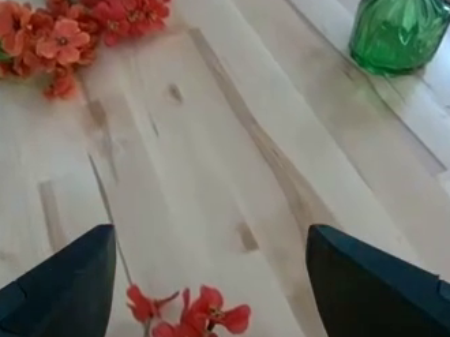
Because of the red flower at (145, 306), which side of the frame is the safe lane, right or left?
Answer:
right
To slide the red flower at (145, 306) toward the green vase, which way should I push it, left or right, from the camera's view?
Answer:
right
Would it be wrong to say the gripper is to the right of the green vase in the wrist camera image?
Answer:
yes
